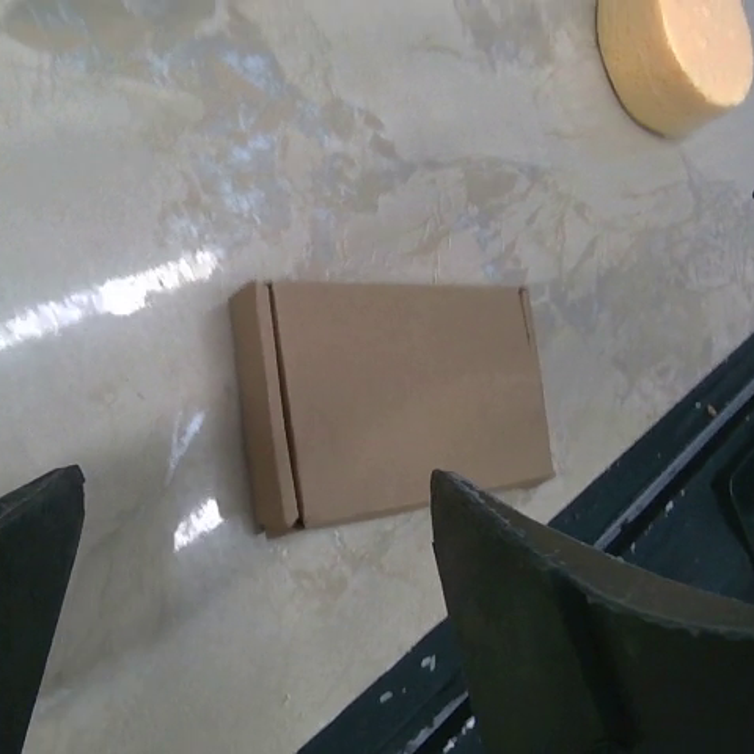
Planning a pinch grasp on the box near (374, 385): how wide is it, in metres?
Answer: 0.082
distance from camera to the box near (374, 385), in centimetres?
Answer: 21.9
